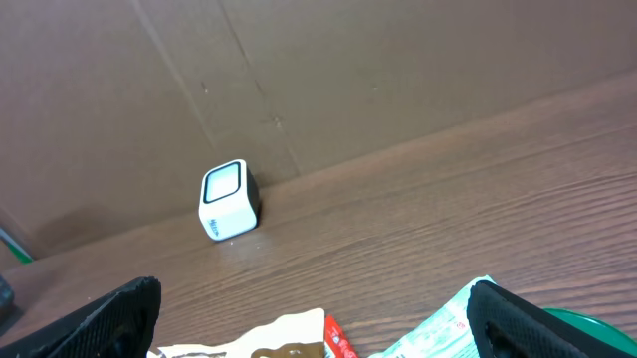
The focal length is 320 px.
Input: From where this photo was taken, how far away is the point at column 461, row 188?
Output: 41.7 cm
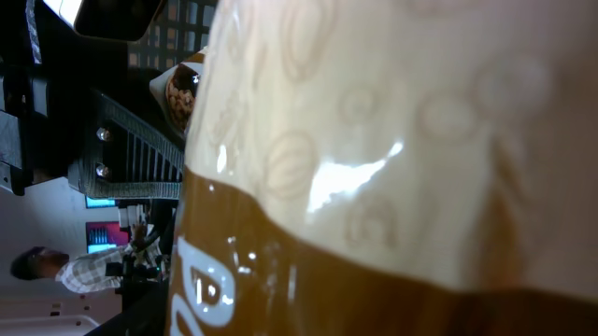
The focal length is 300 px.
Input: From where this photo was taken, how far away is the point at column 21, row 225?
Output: 218.7 cm
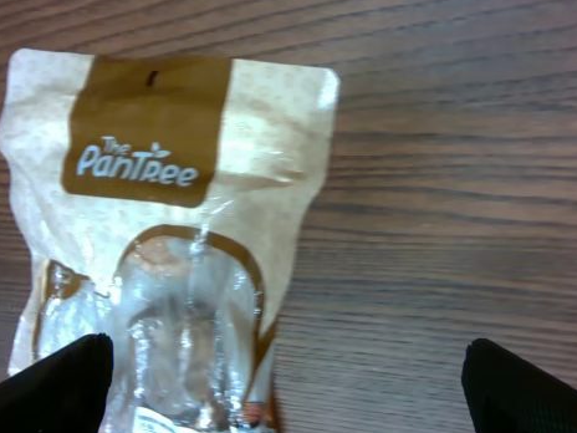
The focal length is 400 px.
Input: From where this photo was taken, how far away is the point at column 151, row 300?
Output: 17.8 cm
